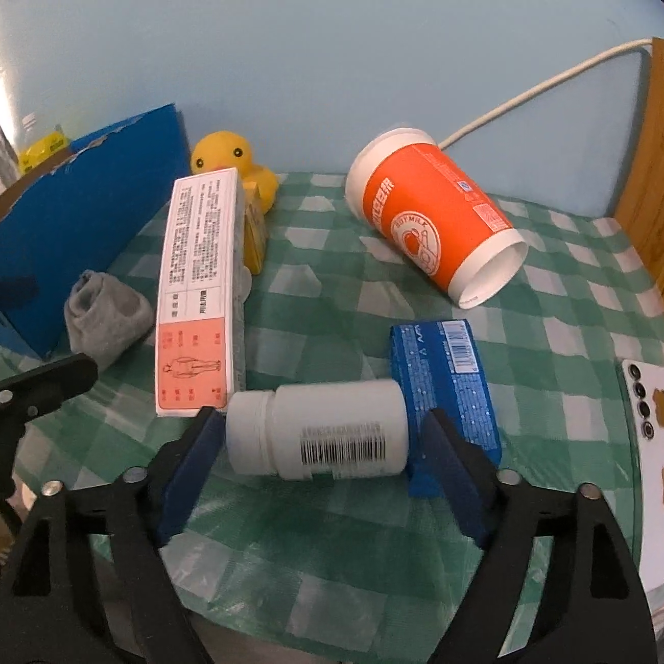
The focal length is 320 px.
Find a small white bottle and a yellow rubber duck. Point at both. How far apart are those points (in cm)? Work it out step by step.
Small white bottle: pixel (338, 429), depth ~ 11.2 cm
Yellow rubber duck: pixel (216, 150), depth ~ 21.3 cm
Offset in the image plane ~ 20.2 cm
Depth offset = 21.3 - 11.2 = 10.1 cm
Total distance = sqrt(offset in the image plane**2 + depth offset**2) = sqrt(20.2**2 + 10.1**2) = 22.6 cm
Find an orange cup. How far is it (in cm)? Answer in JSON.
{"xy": [404, 185], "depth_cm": 17.5}
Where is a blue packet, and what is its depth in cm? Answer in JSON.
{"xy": [435, 358], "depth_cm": 14.2}
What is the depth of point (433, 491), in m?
0.12
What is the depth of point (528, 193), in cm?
28.8
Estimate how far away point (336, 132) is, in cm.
30.1
